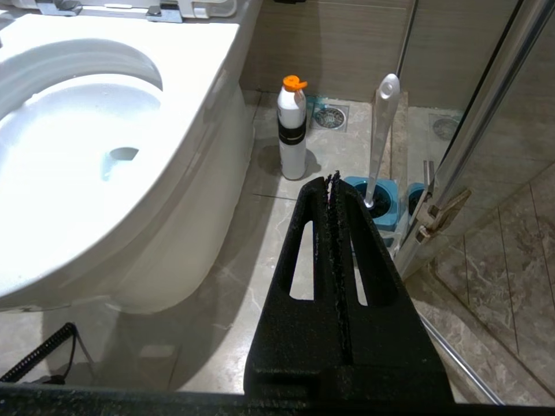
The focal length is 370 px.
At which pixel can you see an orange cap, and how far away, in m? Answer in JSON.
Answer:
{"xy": [292, 83], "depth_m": 0.709}

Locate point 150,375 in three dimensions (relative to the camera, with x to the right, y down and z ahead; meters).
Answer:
(-0.237, 0.312, 0.695)

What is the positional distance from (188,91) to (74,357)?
57.1 centimetres

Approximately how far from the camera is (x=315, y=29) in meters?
0.895

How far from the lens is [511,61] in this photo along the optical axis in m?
0.284

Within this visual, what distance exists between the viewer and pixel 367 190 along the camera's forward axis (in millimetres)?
629

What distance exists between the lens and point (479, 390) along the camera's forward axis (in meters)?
0.600

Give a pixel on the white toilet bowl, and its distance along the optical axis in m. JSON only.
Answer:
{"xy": [35, 173], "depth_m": 0.601}

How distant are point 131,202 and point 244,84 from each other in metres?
0.771

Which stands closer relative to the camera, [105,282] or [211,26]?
[105,282]

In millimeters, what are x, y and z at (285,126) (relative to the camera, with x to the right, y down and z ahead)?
(16, -168, 763)

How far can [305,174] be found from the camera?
91.7 centimetres

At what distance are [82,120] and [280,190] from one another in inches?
17.30

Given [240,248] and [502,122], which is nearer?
[502,122]

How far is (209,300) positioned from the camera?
761 mm

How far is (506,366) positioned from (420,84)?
24.08 inches

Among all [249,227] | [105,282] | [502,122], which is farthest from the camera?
[249,227]

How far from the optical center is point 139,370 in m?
0.702

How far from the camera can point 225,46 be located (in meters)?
0.544

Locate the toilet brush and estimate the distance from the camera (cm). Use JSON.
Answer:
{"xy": [383, 127], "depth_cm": 48.5}
